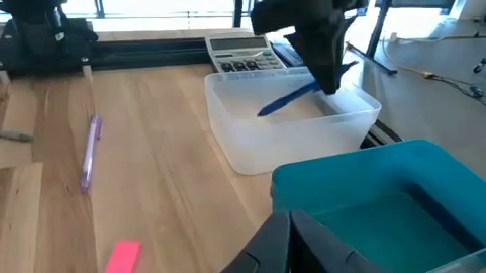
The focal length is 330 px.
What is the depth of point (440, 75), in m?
2.98
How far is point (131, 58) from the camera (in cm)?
52.0
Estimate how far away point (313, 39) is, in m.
0.33
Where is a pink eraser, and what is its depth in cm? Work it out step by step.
Pixel: (120, 265)
Endpoints: (107, 262), (133, 270)
Span in the image = sqrt((133 - 107)^2 + (270 - 262)^2) = 27 px
Actual span: about 2.2 cm
Depth = focal length * actual span / span in the image = 330 * 2.2 / 27 = 26.9 cm
